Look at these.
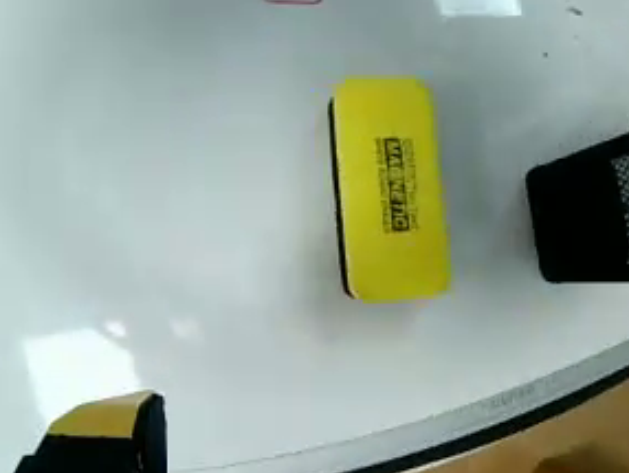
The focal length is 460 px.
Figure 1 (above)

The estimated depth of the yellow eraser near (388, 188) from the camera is 215 mm.
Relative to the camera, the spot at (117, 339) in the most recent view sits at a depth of 220 mm.
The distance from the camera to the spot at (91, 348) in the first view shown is 218 mm.
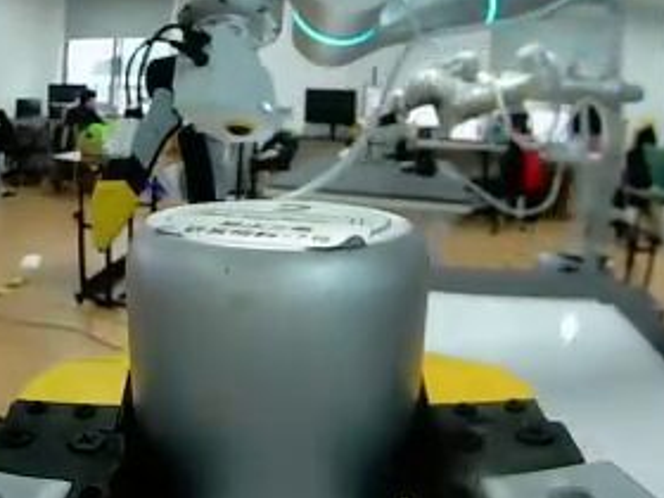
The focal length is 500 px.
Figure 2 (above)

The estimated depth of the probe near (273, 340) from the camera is 69 mm.
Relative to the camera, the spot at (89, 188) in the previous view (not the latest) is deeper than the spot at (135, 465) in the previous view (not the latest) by 150 mm.
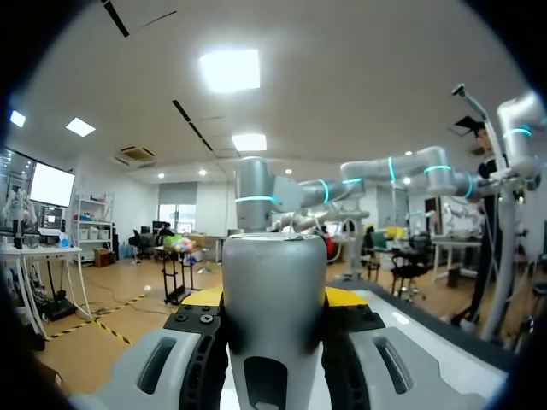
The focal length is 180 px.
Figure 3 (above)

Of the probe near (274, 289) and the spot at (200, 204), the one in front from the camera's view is the probe near (274, 289).
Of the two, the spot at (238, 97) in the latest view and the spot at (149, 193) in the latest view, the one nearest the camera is the spot at (238, 97) in the latest view.
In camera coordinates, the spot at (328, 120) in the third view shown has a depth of 2469 mm.
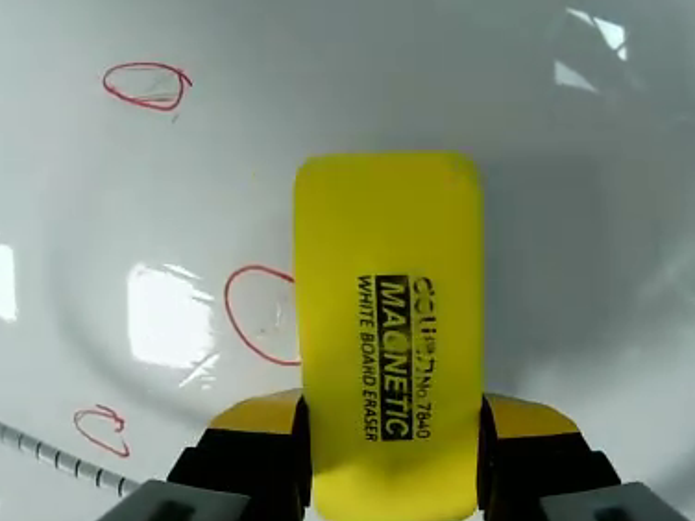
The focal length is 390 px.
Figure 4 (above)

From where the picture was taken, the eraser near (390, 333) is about 89 mm away.
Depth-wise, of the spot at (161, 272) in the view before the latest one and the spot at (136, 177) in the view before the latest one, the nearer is the spot at (161, 272) in the view before the latest one.
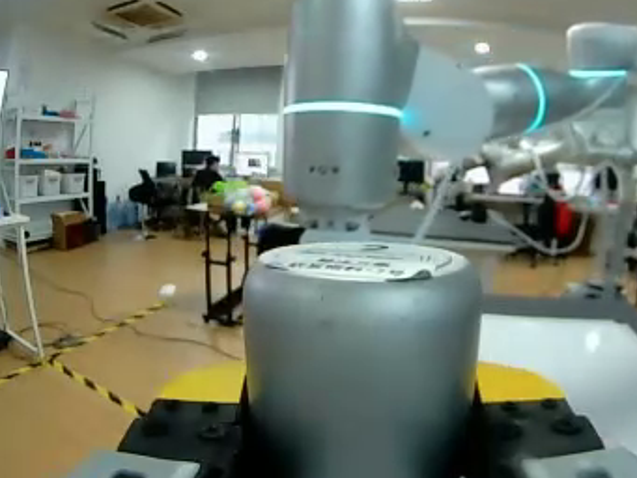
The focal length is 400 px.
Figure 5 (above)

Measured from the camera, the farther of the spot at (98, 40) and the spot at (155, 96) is the spot at (155, 96).
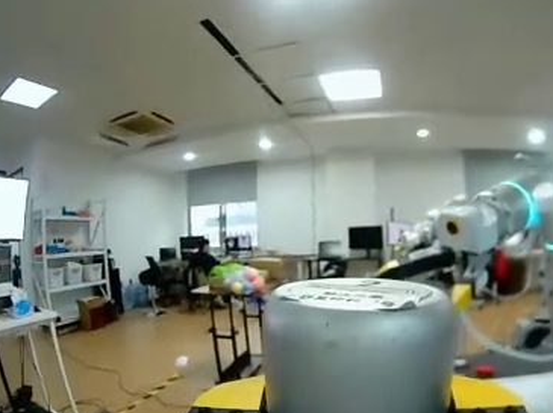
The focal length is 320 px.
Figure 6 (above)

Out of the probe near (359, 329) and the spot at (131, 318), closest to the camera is the probe near (359, 329).
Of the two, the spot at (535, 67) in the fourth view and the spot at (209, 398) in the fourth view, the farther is the spot at (209, 398) in the fourth view.
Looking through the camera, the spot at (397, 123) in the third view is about 2229 mm away.
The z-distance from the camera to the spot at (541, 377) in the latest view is 402 mm.
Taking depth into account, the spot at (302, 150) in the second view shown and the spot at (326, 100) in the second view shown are 518 mm apart.
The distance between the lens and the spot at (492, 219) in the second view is 4495 mm.
